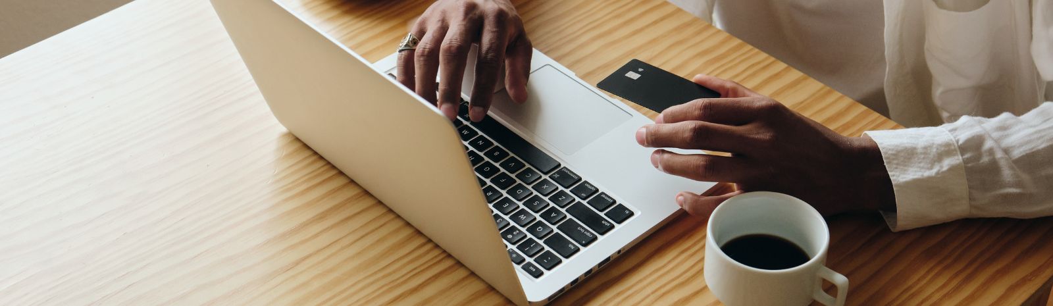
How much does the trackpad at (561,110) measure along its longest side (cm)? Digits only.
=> 9.8
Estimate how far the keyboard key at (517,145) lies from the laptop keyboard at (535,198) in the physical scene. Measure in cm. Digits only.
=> 6.0
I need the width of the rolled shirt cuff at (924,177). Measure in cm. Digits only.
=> 5.9
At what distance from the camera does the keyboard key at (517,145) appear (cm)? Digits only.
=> 81.9
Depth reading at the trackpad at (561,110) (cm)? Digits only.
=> 85.2
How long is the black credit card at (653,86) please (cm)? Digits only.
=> 8.5
